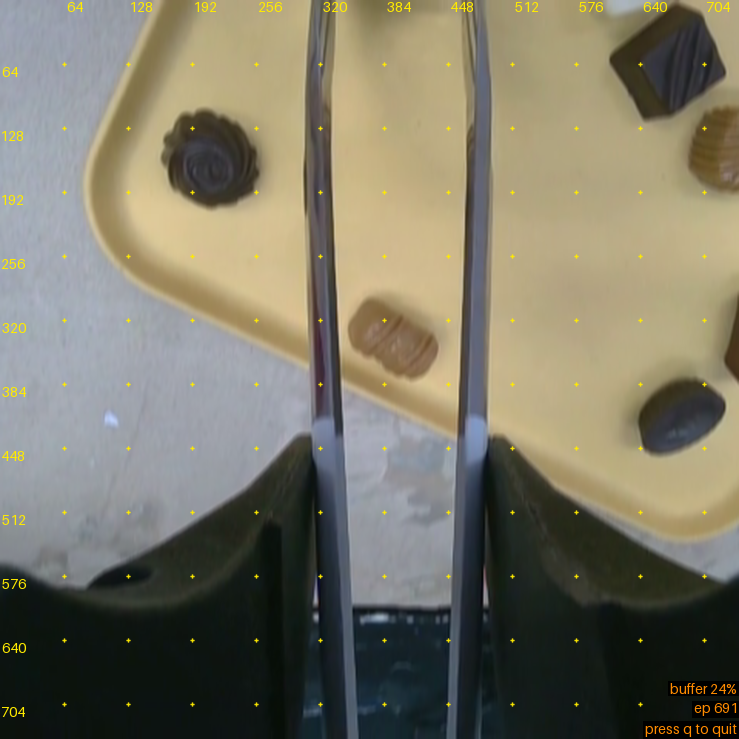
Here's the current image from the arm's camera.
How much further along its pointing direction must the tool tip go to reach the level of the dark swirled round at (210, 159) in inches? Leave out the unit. 3.7
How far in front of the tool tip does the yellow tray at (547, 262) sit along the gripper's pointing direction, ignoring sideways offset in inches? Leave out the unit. 4.2
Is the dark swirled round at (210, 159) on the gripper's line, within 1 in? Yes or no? No
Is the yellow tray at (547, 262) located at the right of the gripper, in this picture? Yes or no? Yes
